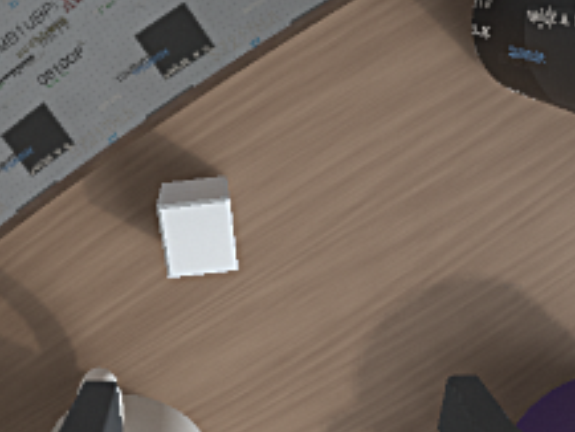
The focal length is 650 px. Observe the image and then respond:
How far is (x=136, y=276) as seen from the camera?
9.64 inches

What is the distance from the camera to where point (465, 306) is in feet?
0.873

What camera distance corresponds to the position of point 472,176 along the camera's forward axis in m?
0.248

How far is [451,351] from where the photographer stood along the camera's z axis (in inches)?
10.72

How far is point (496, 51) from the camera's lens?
210 millimetres

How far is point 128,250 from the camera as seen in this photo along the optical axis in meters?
0.241

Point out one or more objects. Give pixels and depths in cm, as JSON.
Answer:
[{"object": "block", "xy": [197, 226], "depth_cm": 21.0}]
